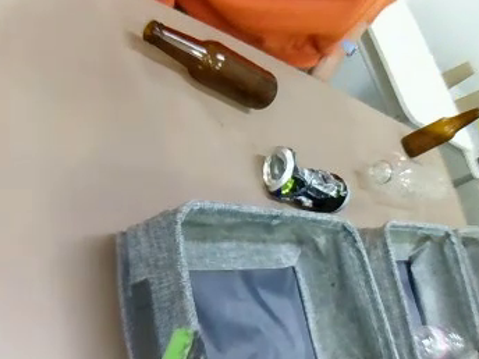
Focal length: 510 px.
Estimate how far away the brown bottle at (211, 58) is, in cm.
61.4
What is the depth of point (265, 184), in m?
0.627
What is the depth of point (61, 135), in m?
0.426
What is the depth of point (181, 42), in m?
0.550
